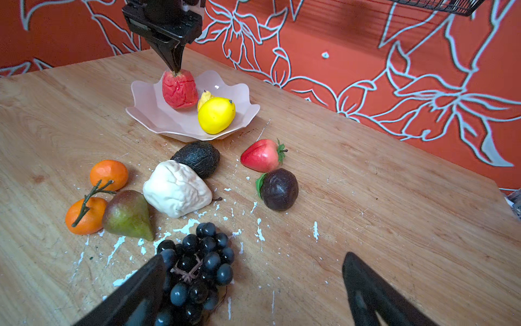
### If you tore the picture into two strips with a vertical tear separating the lemon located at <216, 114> from the pear, which strip would the pear be on, the left or right strip?
left

### To get the pear sliding toward the lemon, which side of it do I hit, right or left, camera view?
left

### If the true camera distance of the lemon were mistakenly recorded as the distance of the dark round fruit located at <225, 272>, would the recorded value for the dark round fruit located at <225, 272> be too high or too low?
too high

### If the image is read out row by row starting from the top, is the lemon reached after the pear?
no

